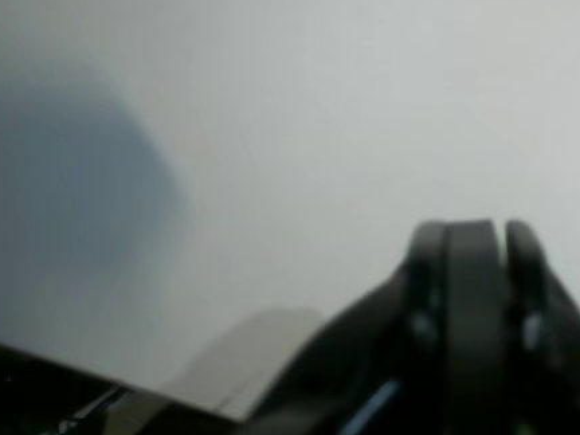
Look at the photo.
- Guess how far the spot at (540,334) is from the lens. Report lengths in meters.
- Approximately 0.09m.
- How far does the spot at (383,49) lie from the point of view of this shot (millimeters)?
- It's about 197mm away.
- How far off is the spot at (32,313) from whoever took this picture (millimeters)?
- Approximately 209mm.
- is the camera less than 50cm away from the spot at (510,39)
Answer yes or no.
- yes
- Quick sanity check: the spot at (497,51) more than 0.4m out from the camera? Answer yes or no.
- no
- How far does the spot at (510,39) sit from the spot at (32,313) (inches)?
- It's about 6in.
